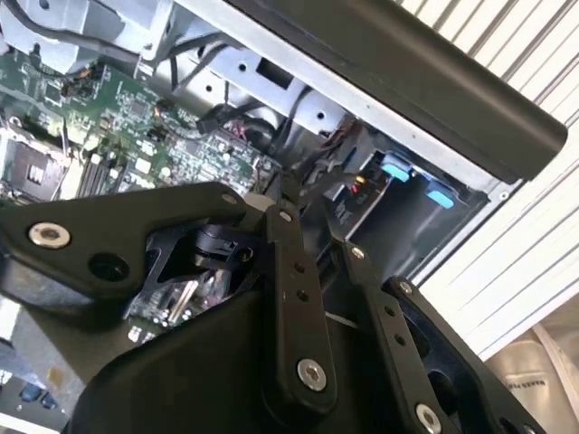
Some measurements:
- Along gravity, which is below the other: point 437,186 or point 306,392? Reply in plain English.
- Of point 437,186 and point 306,392, point 437,186 is lower.
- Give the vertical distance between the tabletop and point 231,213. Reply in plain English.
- Point 231,213 is 24.4 cm above the tabletop.
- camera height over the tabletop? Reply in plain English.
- The lens's height over the tabletop is 33.7 cm.
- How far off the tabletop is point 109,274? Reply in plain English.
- Point 109,274 is 28.1 cm above the tabletop.
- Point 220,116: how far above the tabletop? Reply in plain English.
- Point 220,116 is 2.5 cm above the tabletop.
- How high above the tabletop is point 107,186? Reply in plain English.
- Relative to the tabletop, the height of point 107,186 is 2.0 cm.
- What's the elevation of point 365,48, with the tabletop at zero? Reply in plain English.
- Measured up from the tabletop, point 365,48 is at 15.9 cm.
